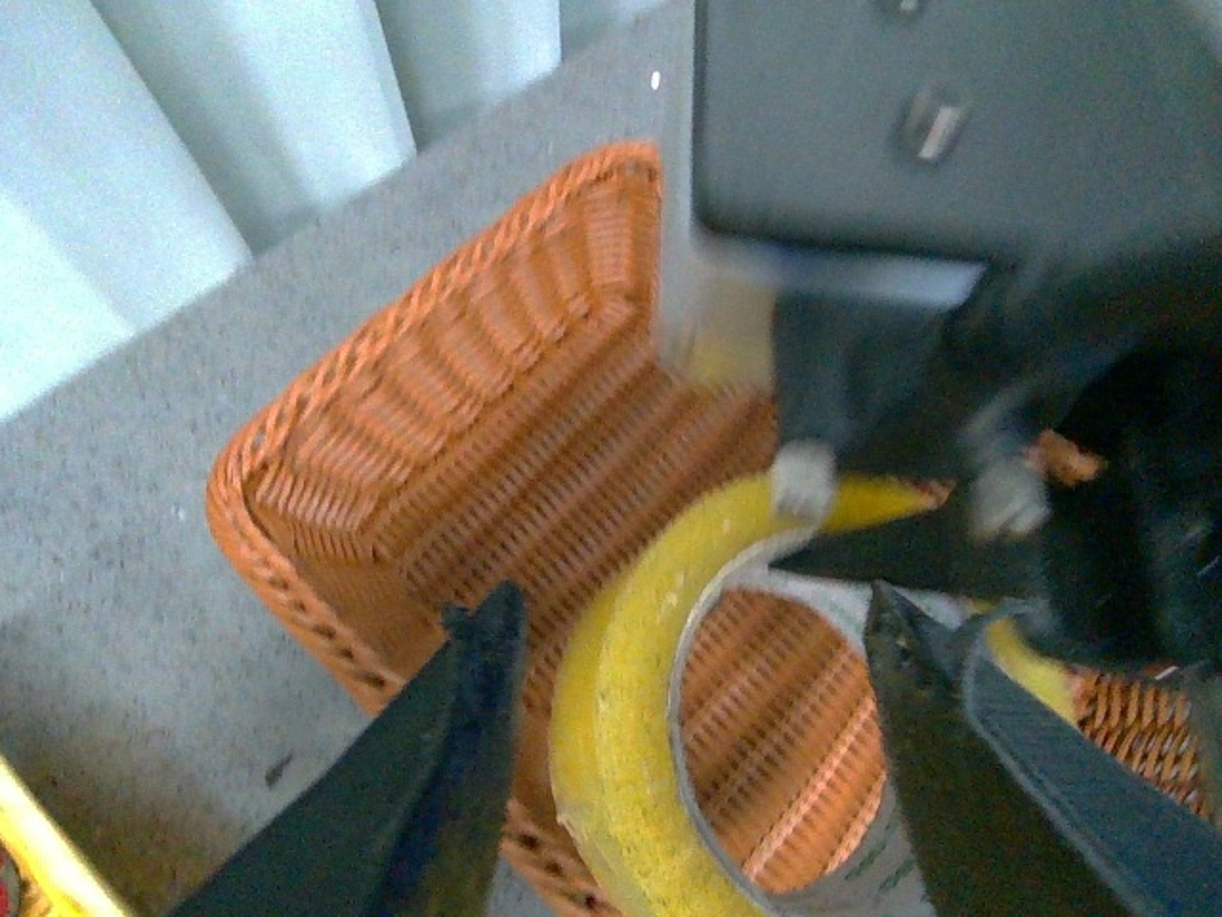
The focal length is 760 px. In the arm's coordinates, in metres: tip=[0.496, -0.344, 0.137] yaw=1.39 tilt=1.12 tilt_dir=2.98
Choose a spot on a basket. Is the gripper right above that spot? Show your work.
Basket: at (493, 434)
Spot straight below the gripper: (664, 720)
Offset right in the picture ~ -0.061 m
Offset up in the picture ~ 0.149 m
Picture right, in the arm's axes = (cos(yaw), sin(yaw)) = (cos(1.39), sin(1.39)) = (0.180, 0.984)
Picture up, in the arm's axes = (-sin(yaw), cos(yaw)) = (-0.984, 0.180)
Move = offset right * picture right + offset up * picture up = -0.061 * (0.180, 0.984) + 0.149 * (-0.984, 0.180) = (-0.158, -0.033) m
Target = tip + move = (0.496, -0.344) + (-0.158, -0.033) = (0.338, -0.377) m
Distance to move = sqrt((-0.158)**2 + (-0.033)**2) = 0.161 m
Lined up (within 0.02 m)? 0.161 >= 0.02, so no
